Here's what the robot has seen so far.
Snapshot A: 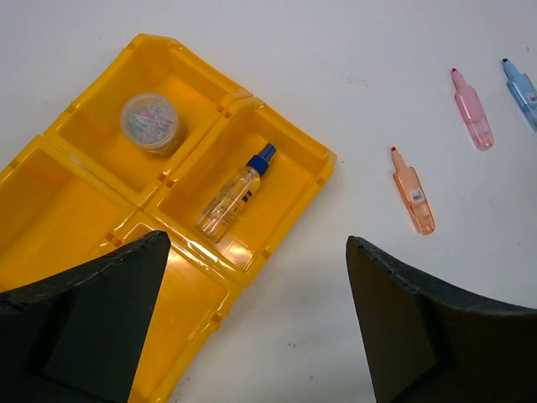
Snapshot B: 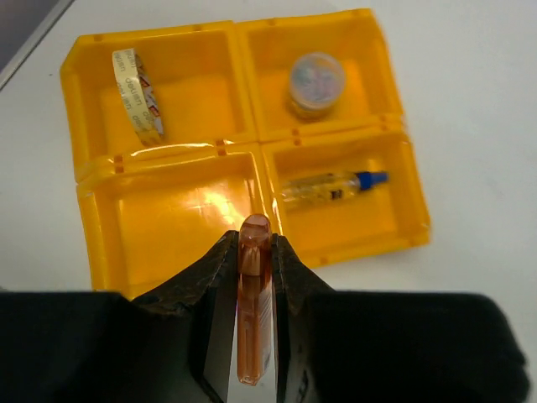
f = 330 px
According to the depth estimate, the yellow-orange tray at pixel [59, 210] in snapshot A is 36.4 cm from the camera.
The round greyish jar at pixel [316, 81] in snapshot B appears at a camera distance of 34.7 cm.
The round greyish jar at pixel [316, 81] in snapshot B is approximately 5.8 cm in width.
